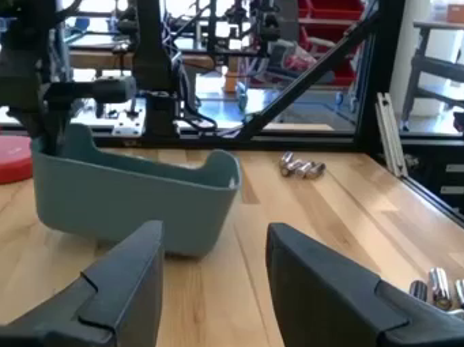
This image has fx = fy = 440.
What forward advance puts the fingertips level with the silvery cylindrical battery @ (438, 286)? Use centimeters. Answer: 23.2 cm forward.
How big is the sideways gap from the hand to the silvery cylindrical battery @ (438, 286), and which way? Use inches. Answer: For the silvery cylindrical battery @ (438, 286): 8.6 in right.
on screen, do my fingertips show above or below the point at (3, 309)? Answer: In the picture, the fingertips are above the point at (3, 309).
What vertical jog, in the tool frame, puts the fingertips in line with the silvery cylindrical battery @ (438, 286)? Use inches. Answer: The gripper's vertical error to the silvery cylindrical battery @ (438, 286), expressed in its own frame, is 6.8 in down.
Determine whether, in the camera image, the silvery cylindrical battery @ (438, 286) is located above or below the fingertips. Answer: In the camera image, the silvery cylindrical battery @ (438, 286) is below the fingertips.
